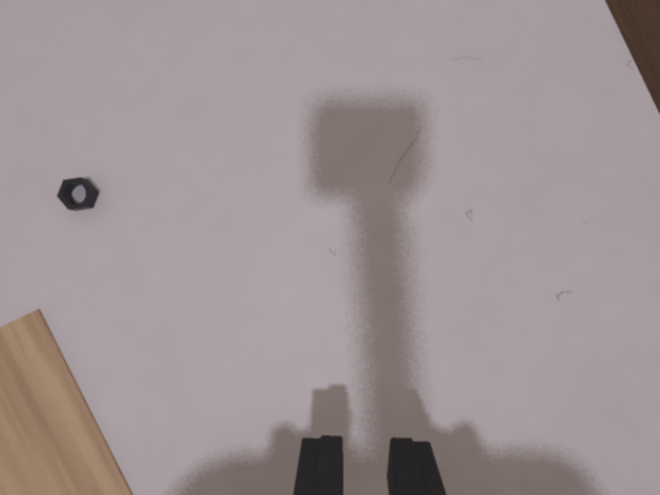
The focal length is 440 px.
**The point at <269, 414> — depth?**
That's 14.8 centimeters.

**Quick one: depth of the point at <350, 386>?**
15.0 centimeters.

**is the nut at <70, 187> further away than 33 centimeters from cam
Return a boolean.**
false

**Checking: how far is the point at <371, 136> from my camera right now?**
Maybe 15.0 centimeters.

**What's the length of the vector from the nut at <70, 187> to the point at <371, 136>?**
The distance is about 10.0 centimeters.

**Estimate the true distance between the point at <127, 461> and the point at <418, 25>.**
roughly 17.7 centimeters

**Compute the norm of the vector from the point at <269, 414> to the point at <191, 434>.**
That's roughly 2.7 centimeters.

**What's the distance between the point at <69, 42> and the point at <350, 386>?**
Looks like 14.7 centimeters.

